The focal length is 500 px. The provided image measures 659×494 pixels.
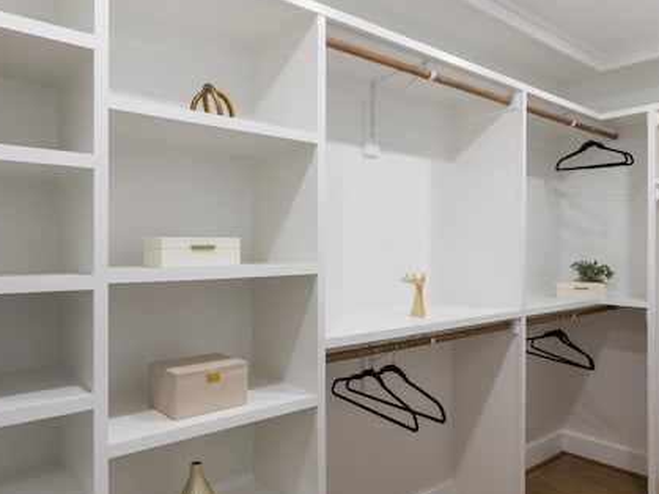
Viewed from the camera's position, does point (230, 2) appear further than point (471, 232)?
No

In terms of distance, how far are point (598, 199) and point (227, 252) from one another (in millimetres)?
2833

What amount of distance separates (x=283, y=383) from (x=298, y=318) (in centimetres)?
23

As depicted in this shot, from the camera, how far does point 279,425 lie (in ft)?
5.58

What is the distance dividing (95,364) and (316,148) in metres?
0.89

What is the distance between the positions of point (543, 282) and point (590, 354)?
60cm

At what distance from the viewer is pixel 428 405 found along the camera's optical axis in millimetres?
2587

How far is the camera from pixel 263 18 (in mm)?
1580

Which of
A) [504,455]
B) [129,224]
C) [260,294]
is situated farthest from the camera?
[504,455]

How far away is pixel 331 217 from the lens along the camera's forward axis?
2158 mm

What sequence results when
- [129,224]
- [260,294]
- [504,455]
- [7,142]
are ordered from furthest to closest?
1. [504,455]
2. [260,294]
3. [129,224]
4. [7,142]

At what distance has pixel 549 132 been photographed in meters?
3.22

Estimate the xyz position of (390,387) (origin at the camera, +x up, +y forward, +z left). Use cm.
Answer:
(-66, 240, -28)

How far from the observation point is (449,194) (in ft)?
8.74

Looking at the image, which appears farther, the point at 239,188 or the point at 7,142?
the point at 239,188

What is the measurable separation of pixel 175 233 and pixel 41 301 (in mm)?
459

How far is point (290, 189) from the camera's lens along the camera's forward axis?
1.67 metres

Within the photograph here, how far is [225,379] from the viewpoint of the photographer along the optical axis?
1.40 m

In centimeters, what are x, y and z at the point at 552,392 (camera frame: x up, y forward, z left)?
(-98, 353, -149)

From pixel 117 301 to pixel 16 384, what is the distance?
0.37 metres

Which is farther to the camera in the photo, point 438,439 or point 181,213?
point 438,439

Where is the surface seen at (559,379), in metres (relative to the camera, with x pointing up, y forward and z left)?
(-0.91, 3.58, -1.55)

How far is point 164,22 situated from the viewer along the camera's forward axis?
1578 millimetres
